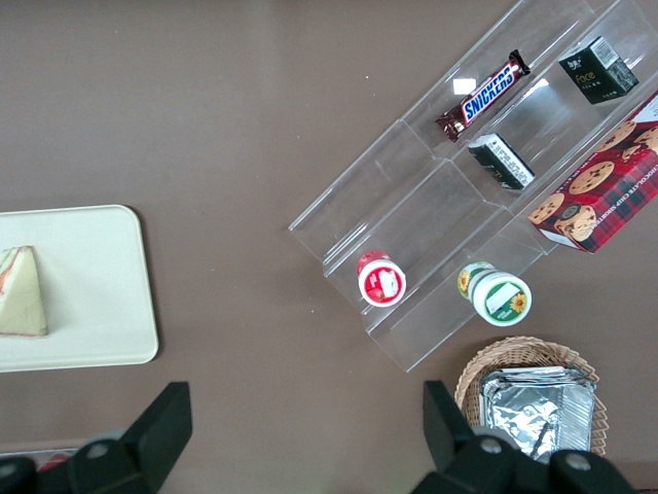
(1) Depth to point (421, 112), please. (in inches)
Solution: 22.6 inches
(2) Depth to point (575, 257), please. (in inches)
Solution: 23.8 inches
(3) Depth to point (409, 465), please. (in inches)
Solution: 26.3 inches
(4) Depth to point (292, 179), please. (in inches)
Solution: 23.5 inches
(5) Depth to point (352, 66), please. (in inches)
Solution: 22.4 inches
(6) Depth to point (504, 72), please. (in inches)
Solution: 19.0 inches
